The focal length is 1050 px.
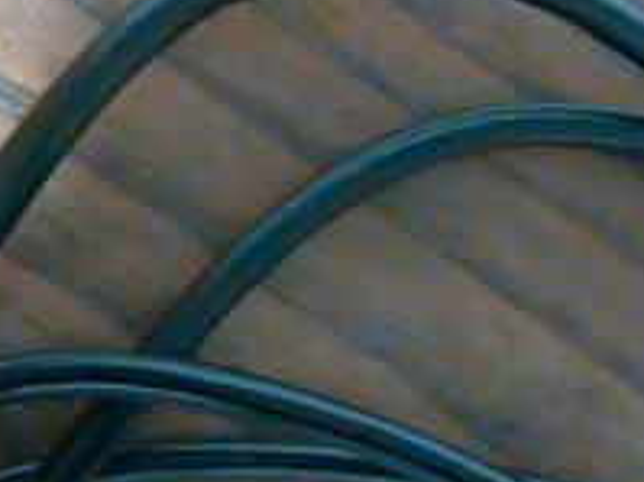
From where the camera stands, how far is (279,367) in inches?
4.34

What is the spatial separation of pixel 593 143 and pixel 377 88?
2.5 centimetres

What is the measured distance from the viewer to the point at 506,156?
11.9 centimetres

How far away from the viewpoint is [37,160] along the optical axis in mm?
100

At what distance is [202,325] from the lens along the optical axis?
10.5cm

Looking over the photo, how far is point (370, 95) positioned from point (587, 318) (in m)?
0.035

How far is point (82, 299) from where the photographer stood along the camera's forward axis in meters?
0.103

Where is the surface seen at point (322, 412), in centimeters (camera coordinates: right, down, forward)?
(0.0, 1.7, 10.7)

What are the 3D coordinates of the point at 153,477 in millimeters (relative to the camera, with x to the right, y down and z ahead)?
(-17, 24, 104)

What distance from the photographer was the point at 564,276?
121mm

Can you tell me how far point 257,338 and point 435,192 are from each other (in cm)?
2.5

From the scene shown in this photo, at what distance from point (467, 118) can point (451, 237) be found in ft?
0.042

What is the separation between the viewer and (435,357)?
11.6cm

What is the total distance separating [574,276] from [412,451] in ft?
0.090

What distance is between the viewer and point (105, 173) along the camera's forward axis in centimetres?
10.4

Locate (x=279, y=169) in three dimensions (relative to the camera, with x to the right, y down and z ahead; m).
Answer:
(-0.005, -0.007, 0.110)

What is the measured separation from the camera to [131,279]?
0.105 m

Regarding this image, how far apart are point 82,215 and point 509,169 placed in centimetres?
4.7
